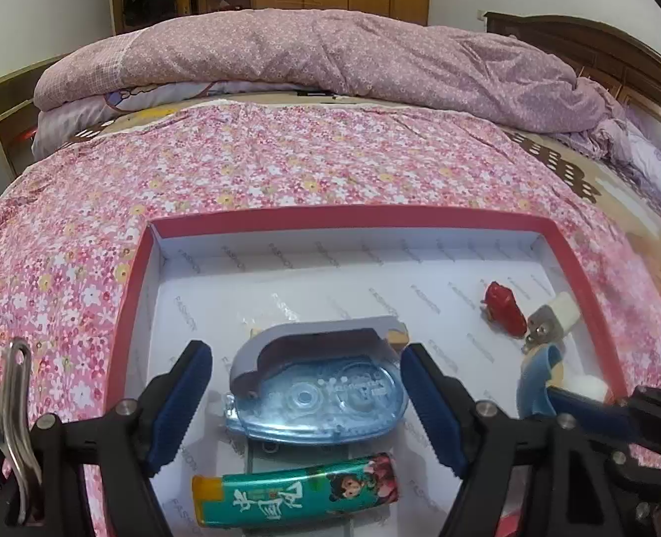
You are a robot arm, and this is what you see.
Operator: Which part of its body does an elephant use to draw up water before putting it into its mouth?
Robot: An elephant uses its trunk to draw up water.
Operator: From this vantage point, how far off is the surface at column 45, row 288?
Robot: about 13.4 centimetres
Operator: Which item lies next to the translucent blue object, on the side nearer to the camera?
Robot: A green packet with an orange end lies next to the translucent blue object.
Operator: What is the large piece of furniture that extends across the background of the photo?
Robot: A bed
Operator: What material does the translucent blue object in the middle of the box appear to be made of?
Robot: The translucent blue object appears to be made of plastic.
